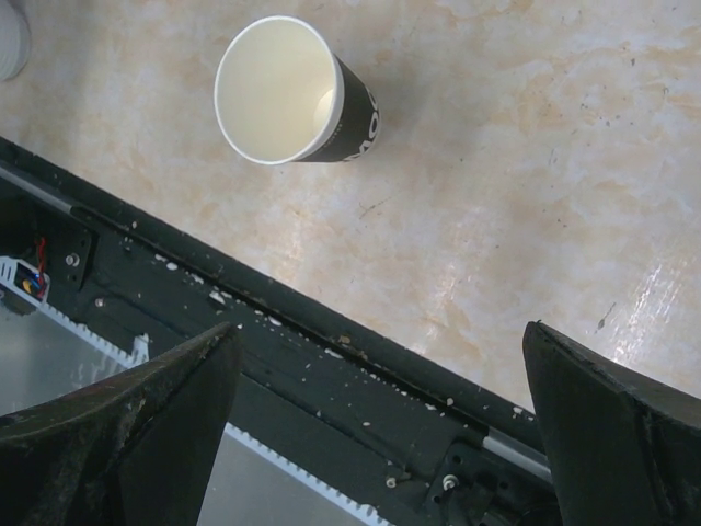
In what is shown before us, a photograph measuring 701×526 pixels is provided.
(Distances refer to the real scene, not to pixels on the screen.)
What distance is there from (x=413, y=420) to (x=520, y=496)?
0.10m

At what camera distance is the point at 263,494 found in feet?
1.49

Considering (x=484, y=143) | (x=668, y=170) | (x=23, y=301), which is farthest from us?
(x=23, y=301)

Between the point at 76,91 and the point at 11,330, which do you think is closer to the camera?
the point at 76,91

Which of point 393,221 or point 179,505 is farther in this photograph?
point 393,221

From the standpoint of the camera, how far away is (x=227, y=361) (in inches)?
5.44

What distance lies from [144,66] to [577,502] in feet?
1.68

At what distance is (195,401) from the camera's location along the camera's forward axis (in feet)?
0.38

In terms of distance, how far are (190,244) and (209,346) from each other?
38.0cm

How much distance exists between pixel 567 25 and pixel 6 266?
0.63 metres

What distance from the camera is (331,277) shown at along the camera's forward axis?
1.353ft

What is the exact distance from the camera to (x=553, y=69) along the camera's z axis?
32.4 centimetres

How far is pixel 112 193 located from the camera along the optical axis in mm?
509

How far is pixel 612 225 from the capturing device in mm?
316

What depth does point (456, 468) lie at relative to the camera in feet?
1.22

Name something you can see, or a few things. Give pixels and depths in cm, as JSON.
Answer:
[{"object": "black rail", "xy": [291, 329], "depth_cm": 43.6}]

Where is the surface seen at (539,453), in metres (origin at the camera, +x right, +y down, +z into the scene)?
(0.150, 0.150, 0.360)

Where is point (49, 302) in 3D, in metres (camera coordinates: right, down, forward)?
(-0.331, 0.044, 0.552)
